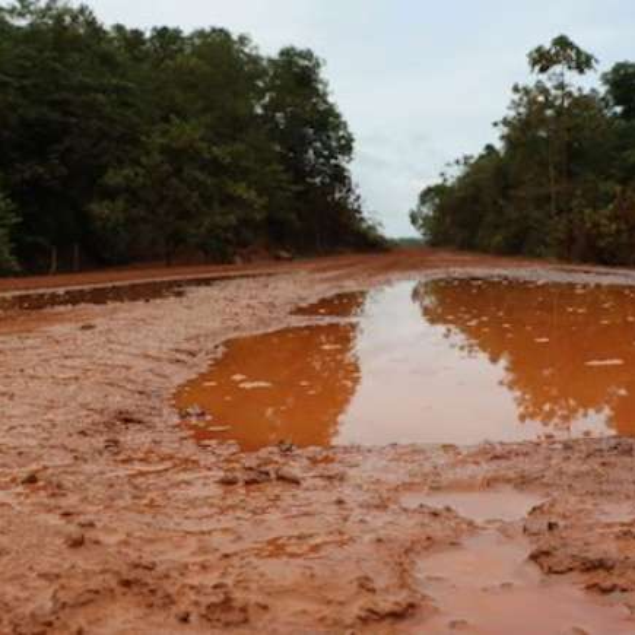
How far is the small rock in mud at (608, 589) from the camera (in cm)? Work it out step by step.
Endpoints: (585, 587), (626, 590)
Actual size ≈ 12.9 cm
Apparent size = sqrt((626 - 585)^2 + (590 - 587)^2) = 41 px
Focal length ≈ 680 px
Distance from the camera = focal length * actual size / apparent size = 680 * 12.9 / 41 = 214.0 cm
